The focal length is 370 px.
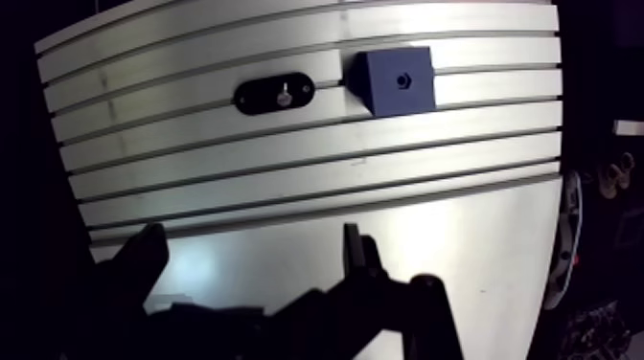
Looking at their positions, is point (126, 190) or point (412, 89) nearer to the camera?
point (412, 89)

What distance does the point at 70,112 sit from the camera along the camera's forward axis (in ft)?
1.505

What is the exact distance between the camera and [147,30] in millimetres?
423

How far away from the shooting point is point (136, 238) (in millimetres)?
147

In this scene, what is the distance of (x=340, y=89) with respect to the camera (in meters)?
0.464

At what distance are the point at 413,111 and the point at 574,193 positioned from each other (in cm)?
35.0

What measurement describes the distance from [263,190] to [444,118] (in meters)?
0.272

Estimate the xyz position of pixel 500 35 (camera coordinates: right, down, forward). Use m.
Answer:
(0.257, -0.217, 0.438)

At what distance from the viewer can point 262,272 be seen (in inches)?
21.67

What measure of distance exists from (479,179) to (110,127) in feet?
1.822

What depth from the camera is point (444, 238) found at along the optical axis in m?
0.538

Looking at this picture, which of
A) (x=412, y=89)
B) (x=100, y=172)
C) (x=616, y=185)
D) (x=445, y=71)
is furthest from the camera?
(x=616, y=185)

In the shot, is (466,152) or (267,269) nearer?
(466,152)

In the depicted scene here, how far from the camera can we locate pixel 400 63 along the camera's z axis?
38.6 cm

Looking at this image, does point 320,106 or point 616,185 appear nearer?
point 320,106

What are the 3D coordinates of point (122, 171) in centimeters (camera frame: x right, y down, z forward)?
(-29.5, -2.7, 49.7)

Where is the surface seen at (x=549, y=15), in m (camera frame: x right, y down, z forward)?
(0.342, -0.258, 0.419)

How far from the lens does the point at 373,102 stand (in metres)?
0.402

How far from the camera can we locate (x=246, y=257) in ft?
1.764

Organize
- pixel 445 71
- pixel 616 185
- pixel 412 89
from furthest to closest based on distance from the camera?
pixel 616 185
pixel 445 71
pixel 412 89

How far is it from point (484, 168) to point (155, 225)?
1.573 ft

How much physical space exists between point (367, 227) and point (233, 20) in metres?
0.341

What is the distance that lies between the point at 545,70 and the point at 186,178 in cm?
55.6
